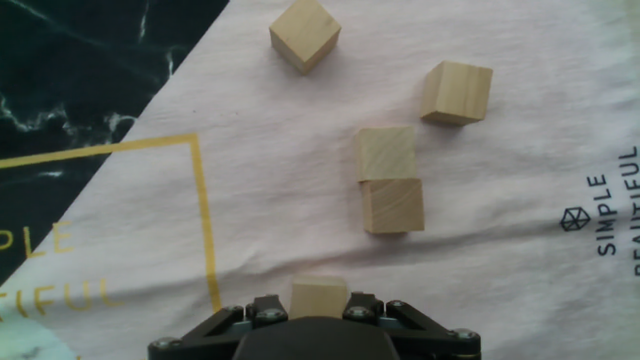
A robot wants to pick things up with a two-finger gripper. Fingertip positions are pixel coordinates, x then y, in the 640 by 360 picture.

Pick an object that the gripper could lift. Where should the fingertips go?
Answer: [[407, 90], [491, 106]]

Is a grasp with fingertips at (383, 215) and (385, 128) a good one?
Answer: No

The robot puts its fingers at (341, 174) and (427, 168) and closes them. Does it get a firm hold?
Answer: Yes

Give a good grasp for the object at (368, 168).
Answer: [[340, 185], [430, 177]]

